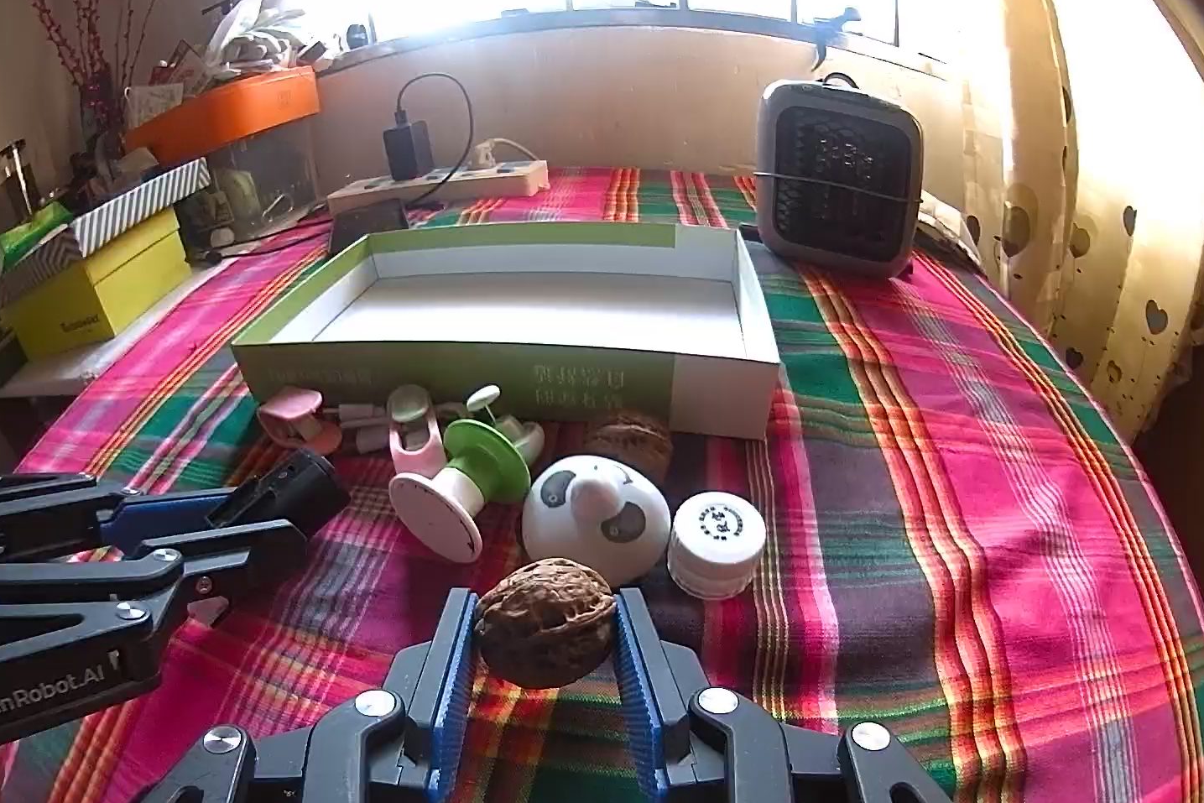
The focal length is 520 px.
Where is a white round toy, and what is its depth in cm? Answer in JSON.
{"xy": [591, 511], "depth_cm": 14.3}
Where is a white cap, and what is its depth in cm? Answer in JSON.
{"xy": [717, 541], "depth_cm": 13.2}
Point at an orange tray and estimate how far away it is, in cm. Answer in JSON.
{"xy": [228, 113], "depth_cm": 41.0}
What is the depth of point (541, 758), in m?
0.112
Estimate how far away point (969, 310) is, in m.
0.264
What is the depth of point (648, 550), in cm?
14.0
